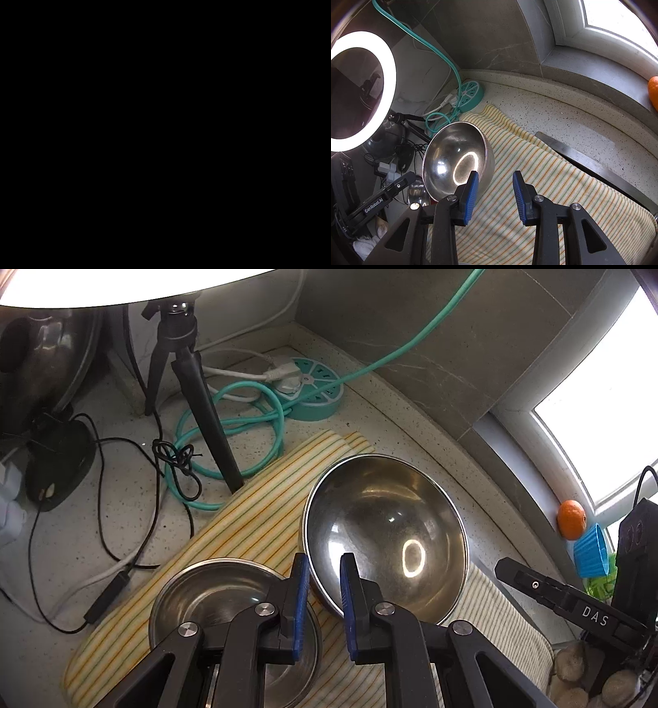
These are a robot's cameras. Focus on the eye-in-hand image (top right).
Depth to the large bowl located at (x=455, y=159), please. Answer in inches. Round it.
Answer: 9 in
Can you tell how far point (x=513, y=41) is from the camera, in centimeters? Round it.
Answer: 19 cm
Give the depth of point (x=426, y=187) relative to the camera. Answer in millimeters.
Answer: 189 mm
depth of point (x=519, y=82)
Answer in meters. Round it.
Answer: 0.30 m
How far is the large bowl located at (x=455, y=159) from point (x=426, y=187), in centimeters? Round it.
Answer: 8 cm
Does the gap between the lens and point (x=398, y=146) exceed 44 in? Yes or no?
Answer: no
